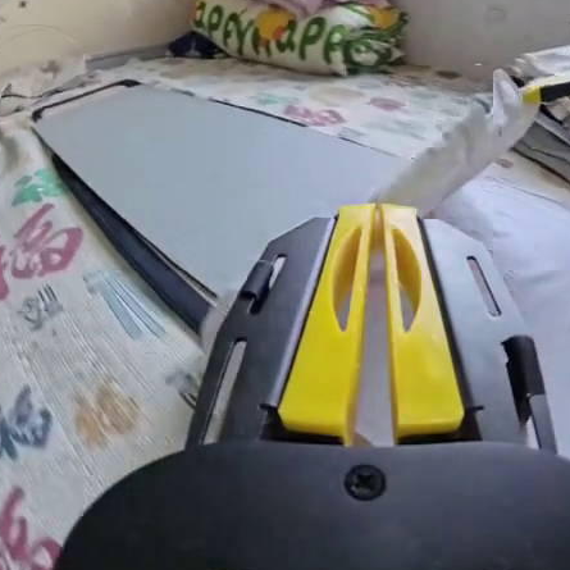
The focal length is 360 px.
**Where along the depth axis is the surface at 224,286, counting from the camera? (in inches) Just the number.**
22.8

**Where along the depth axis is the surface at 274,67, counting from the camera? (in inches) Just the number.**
72.9

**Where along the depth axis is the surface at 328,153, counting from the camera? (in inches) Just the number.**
35.3

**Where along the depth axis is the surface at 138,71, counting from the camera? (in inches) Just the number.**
70.1

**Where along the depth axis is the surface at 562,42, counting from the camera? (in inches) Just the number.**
49.4

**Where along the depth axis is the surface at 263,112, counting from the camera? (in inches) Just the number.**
46.4

